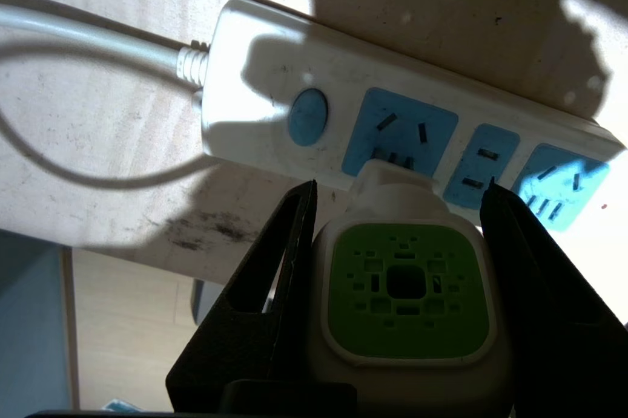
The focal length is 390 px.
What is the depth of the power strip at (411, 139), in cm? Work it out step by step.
Physical size: about 16.4 cm
Endpoints: (207, 68), (588, 201)
Size in the image = sqrt((588 - 207)^2 + (201 - 68)^2) = 404 px
Distance = focal length * physical size / size in the image = 390 * 16.4 / 404 = 15.8 cm
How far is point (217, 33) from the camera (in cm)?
13.7
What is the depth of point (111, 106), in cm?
16.1
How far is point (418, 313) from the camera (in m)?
0.083
